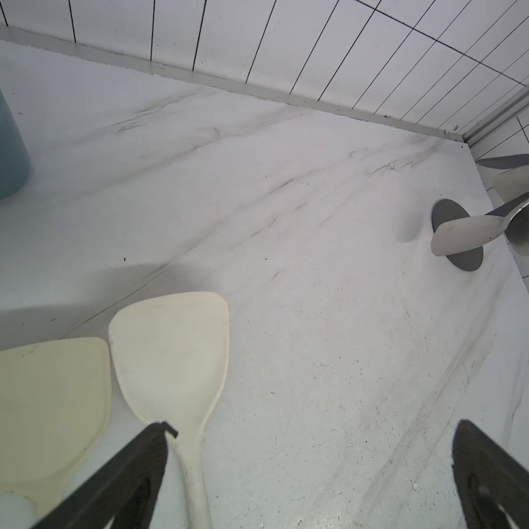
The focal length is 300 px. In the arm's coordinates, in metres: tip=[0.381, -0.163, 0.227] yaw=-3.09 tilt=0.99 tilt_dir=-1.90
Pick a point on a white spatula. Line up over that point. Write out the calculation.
White spatula: pixel (170, 335)
Going straight down, the gripper lands at: (184, 416)
Offset right in the picture: about -0.024 m
Offset up in the picture: about 0.057 m
Picture right, in the arm's axes = (cos(yaw), sin(yaw)) = (cos(-3.09), sin(-3.09)) = (-0.999, -0.052)
Picture up, in the arm's axes = (-sin(yaw), cos(yaw)) = (0.052, -0.999)
Move = offset right * picture right + offset up * picture up = -0.024 * (-0.999, -0.052) + 0.057 * (0.052, -0.999) = (0.027, -0.056) m
Goal = tip + move = (0.381, -0.163) + (0.027, -0.056) = (0.408, -0.219) m
Distance to move = sqrt(0.027^2 + (-0.056)^2) = 0.062 m
Lined up before moving (within 0.02 m)? 0.062 >= 0.02, so no
